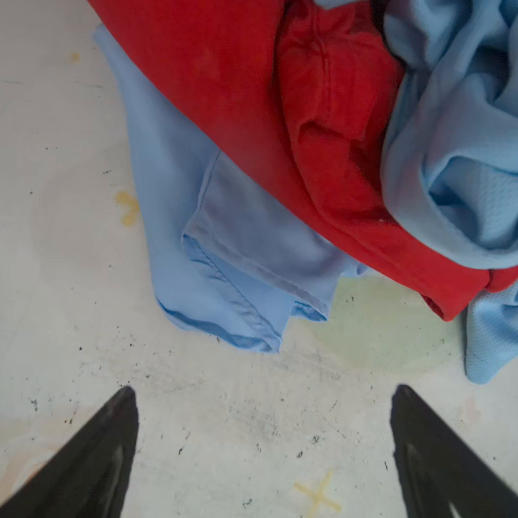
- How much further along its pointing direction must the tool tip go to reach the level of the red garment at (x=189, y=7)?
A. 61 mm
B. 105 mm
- A
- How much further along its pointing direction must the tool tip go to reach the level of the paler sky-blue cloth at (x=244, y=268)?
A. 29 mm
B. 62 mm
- B
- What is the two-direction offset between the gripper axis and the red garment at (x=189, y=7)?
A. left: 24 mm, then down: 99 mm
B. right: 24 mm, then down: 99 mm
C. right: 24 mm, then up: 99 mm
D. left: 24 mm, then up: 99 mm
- D
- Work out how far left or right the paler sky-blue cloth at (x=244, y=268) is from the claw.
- left: 9 mm
